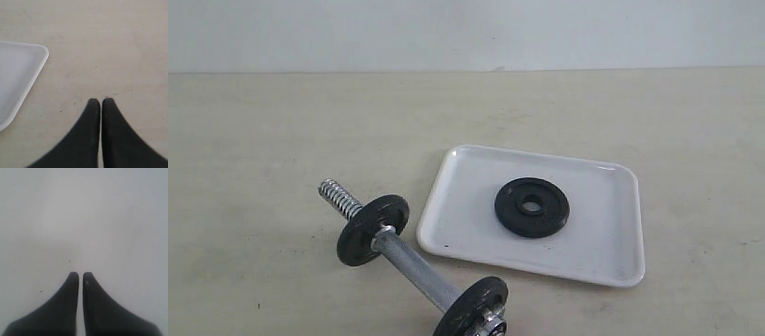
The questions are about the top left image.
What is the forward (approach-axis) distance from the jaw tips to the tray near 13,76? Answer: The tray near 13,76 is 23.4cm ahead.
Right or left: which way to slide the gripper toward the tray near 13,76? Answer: I'm going with left.
